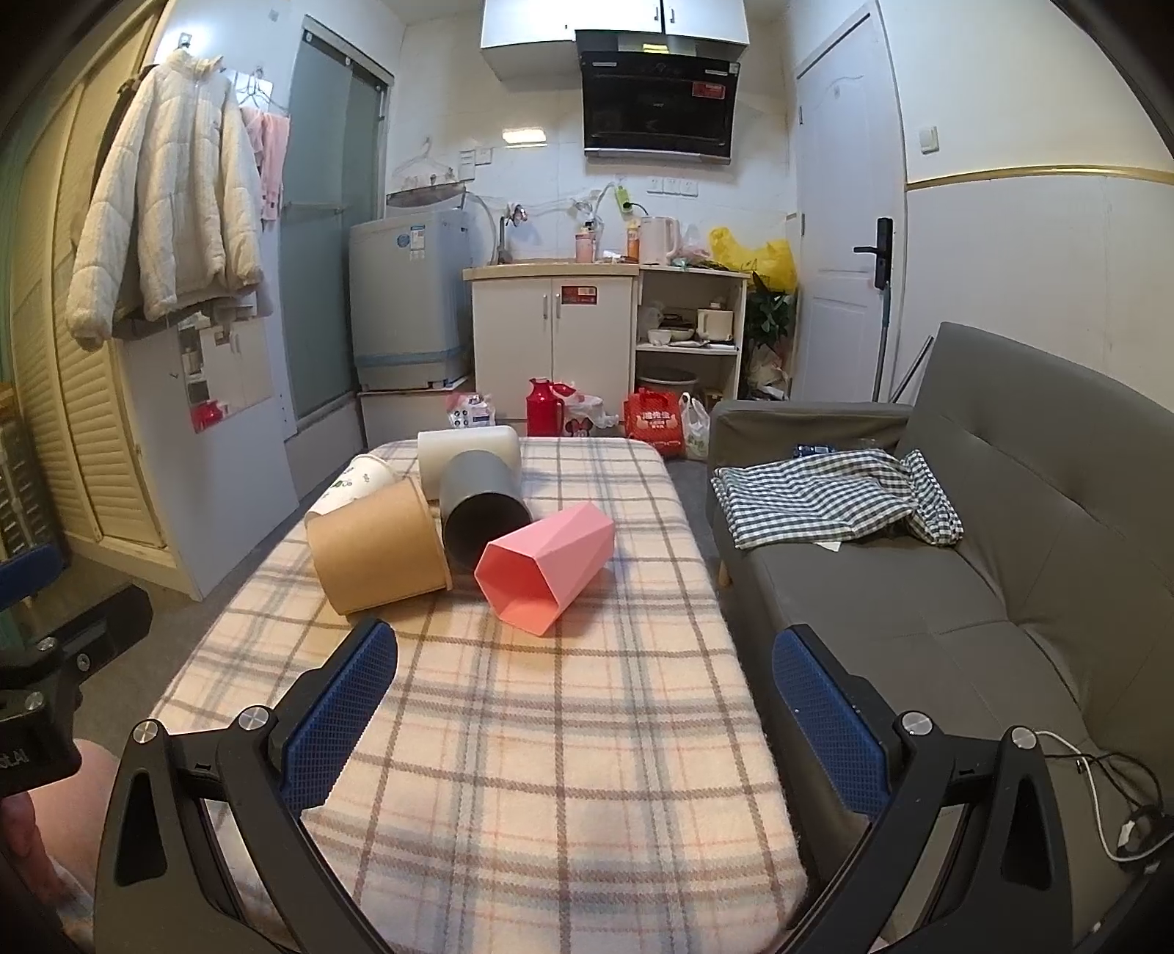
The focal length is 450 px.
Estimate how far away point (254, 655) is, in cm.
24.2
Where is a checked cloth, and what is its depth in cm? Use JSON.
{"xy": [825, 498], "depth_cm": 81.7}
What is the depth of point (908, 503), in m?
0.74
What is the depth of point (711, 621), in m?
0.30
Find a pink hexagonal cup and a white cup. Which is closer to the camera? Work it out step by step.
Pink hexagonal cup: pixel (532, 574), depth ≈ 29.0 cm
White cup: pixel (368, 475), depth ≈ 36.9 cm
Compare the depths: 29.0 < 36.9
Answer: pink hexagonal cup
